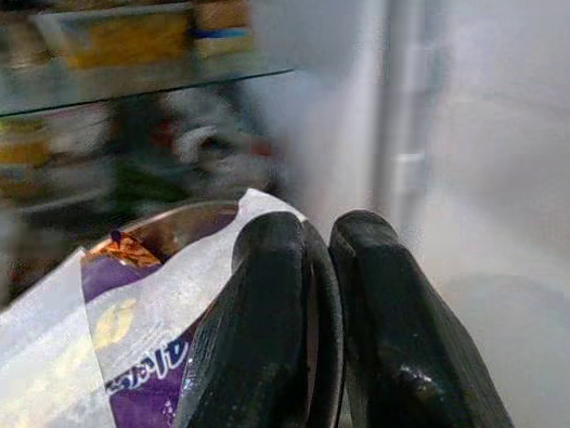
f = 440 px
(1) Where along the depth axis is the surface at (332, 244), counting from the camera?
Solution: Relative to the camera, the surface at (332, 244) sits at a depth of 0.094 m.
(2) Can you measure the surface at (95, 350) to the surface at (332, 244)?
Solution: The direct distance between the surface at (95, 350) and the surface at (332, 244) works out to 0.075 m.
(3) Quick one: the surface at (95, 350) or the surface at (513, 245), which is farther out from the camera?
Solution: For the surface at (513, 245) versus the surface at (95, 350), the deeper object is the surface at (513, 245).
